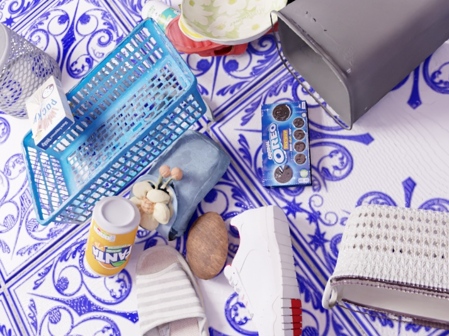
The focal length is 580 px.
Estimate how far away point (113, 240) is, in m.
0.950
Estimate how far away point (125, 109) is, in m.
1.000
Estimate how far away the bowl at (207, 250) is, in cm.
96.4
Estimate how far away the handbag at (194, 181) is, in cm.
99.9
